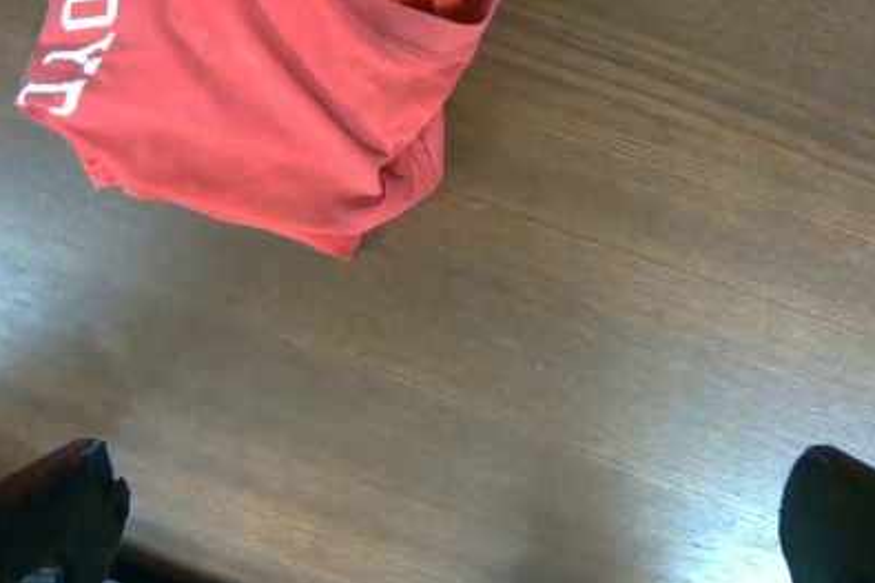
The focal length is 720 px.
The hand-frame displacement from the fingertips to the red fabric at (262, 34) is 85 millimetres left, 13 millimetres up and 253 millimetres forward.
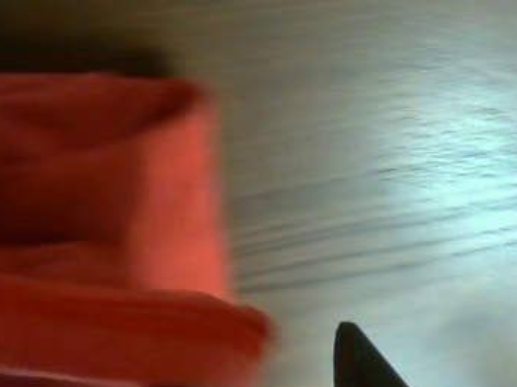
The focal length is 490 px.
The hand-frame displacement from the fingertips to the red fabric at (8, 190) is 70 millimetres left, 14 millimetres up and 39 millimetres forward.
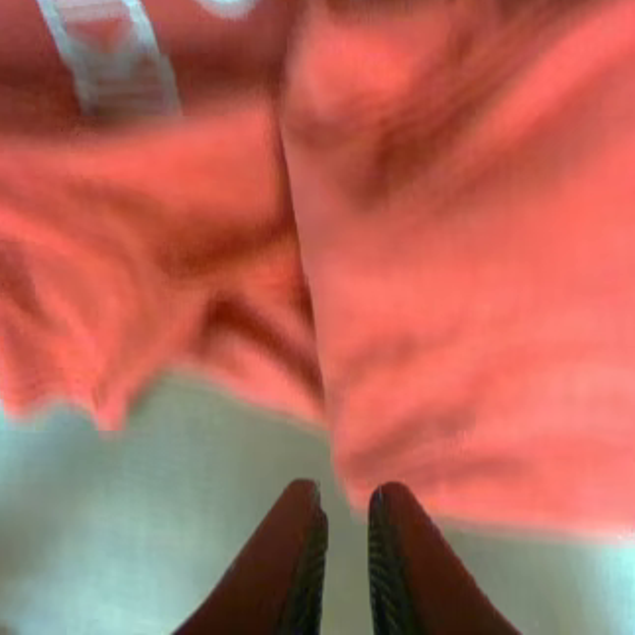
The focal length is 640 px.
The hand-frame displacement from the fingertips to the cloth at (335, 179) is 3 millimetres left, 18 millimetres up and 116 millimetres forward.
